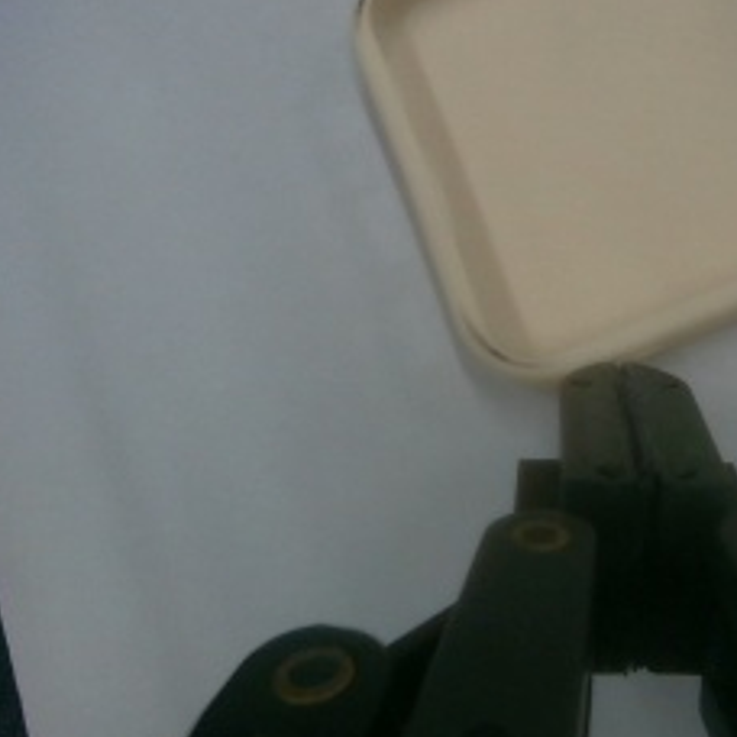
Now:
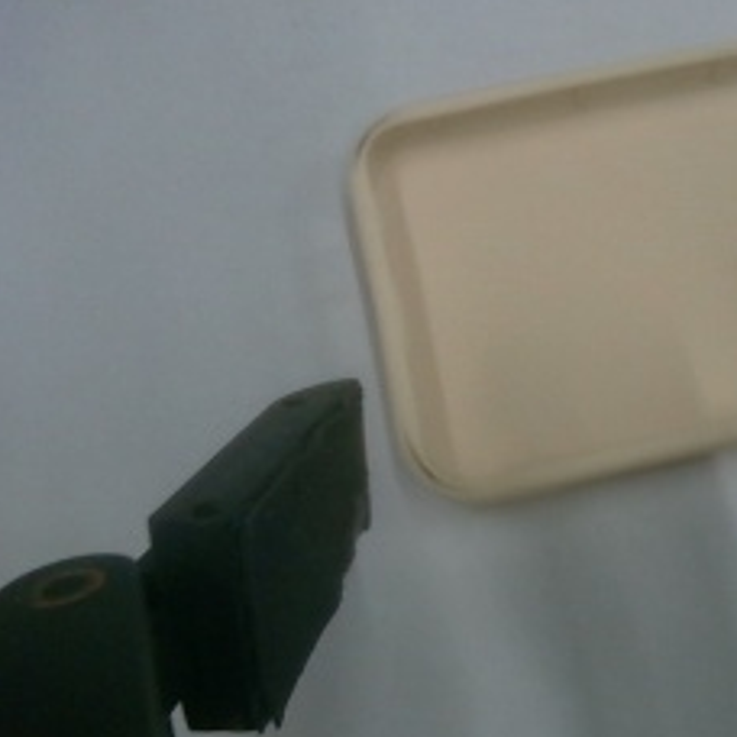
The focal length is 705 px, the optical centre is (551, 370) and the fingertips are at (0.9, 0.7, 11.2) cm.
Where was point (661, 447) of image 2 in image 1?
out of view
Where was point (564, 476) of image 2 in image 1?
[656, 331]
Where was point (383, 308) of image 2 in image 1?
[419, 188]
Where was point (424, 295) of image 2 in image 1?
[463, 163]
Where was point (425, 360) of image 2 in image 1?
[475, 234]
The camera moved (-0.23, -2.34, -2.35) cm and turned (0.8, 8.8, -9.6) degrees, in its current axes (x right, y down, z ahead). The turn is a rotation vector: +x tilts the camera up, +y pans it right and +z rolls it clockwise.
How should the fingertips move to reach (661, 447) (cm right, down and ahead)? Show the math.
Same point in image 1: out of view, so can't triangulate
Depth ~ 14.0 cm
Right of the camera = (x - centre x) * depth / focal length = (661 - 551) * 14.0 / 705 = 2.2 cm
Down from the camera = (y - centre y) * depth / focal length = (447 - 370) * 14.0 / 705 = 1.5 cm
Offset = (right, down, depth) - fingertips = (2.2, 1.5, 14.0) - (0.9, 0.7, 11.2) = (1.3, 0.8, 2.8) cm
Between the fingers? no
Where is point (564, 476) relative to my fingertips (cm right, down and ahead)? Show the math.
Same point in image 1: (656, 331)
Lens distortion: small
Corrected for the turn = (656, 331) rotated by (-0.8, -8.8, 9.6) degrees = (552, 350)
Shift in y = 350 - 476 = -126 px
Pixels from centre = 350 - 370 = -20 px
Depth = (focal length * move down - pixels from centre * move ahead) / shift = (705 * (-2.34) - (-20) * (-2.35)) / (-126) = (-1649.7 - 47) / (-126) = -1696.7 / (-126) = 13.5 cm
Right of the camera = (x - centre x) * depth / focal length = (564 - 551) * 13.5 / 705 = 0.2 cm
Down from the camera = (y - centre y) * depth / focal length = (476 - 370) * 13.5 / 705 = 2.0 cm
Offset = (right, down, depth) - fingertips = (0.2, 2.0, 13.5) - (0.9, 0.7, 11.2) = (-0.7, 1.3, 2.3) cm
Between the fingers? no
